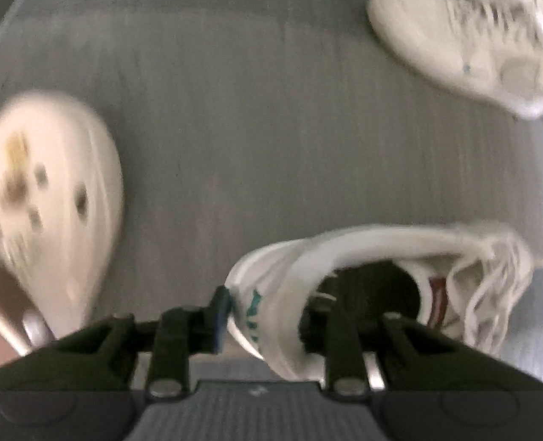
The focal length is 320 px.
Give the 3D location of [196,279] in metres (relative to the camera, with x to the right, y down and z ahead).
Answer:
(-0.053, 0.042, 0.215)

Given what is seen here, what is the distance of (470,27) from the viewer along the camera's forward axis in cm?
22.4

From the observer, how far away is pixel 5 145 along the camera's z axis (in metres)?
0.133

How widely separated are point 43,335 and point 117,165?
11.6cm

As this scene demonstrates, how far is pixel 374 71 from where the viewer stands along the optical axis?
26.5 centimetres

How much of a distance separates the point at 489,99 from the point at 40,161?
0.424 m

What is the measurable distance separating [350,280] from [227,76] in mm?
184

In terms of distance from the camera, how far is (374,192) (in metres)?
0.248

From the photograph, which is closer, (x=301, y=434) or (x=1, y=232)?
(x=301, y=434)

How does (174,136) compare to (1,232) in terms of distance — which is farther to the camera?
(174,136)

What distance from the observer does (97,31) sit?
222 mm

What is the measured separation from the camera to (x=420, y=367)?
0.065 metres

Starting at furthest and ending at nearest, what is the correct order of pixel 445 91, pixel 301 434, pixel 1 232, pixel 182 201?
pixel 445 91, pixel 182 201, pixel 1 232, pixel 301 434

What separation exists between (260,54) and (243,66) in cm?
2.0

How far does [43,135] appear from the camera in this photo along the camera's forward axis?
0.142 metres

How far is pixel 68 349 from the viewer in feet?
0.229

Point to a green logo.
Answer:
(254, 304)

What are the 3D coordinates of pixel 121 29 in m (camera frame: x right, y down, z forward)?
(-0.136, -0.175, 0.226)
